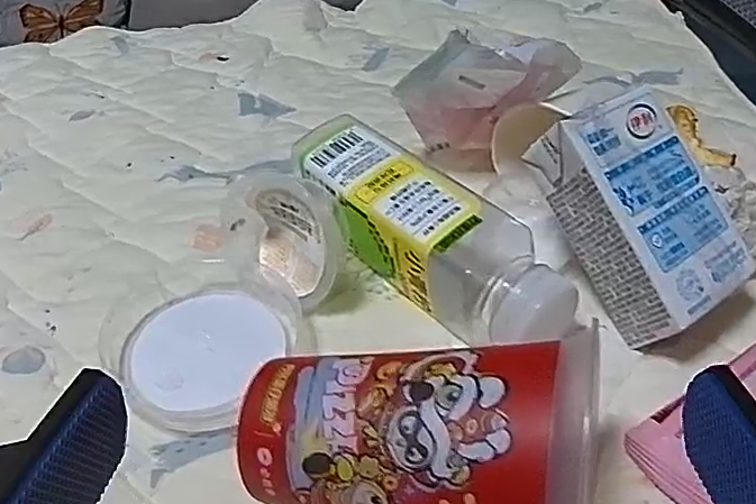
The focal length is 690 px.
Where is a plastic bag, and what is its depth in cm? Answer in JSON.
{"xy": [486, 80], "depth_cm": 36.5}
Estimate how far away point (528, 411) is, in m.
0.184
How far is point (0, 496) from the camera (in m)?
0.071
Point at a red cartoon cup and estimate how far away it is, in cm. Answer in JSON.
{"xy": [419, 456], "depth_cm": 18.9}
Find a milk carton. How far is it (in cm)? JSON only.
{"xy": [655, 209], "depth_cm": 29.2}
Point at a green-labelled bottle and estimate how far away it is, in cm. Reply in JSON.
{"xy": [425, 226], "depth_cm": 30.2}
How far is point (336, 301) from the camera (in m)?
0.336
